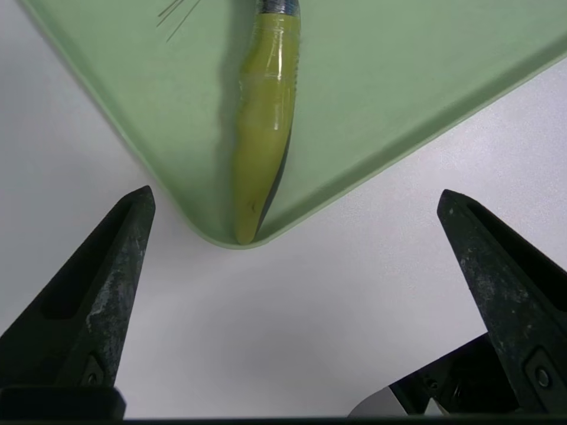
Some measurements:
Measured point to point, pixel (346, 240) and the green handle near (261, 129) are 0.090 meters apart.
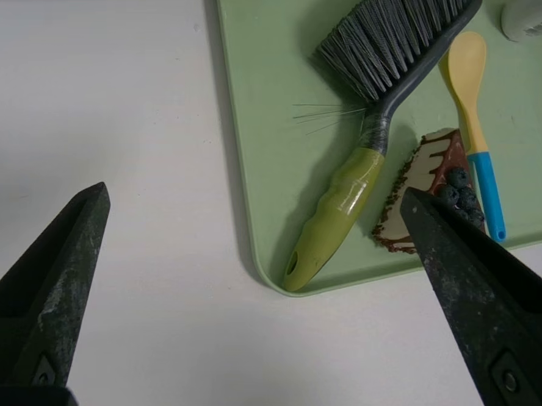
Measured point to point, the brush handle near (334, 219) and pixel (461, 274) are 0.182 meters apart.
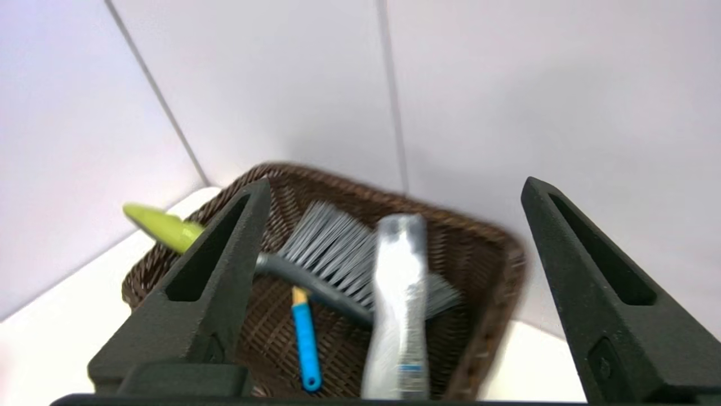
Measured point to point, the bottle near (397, 305) and pixel (457, 141) are 0.126 meters apart.
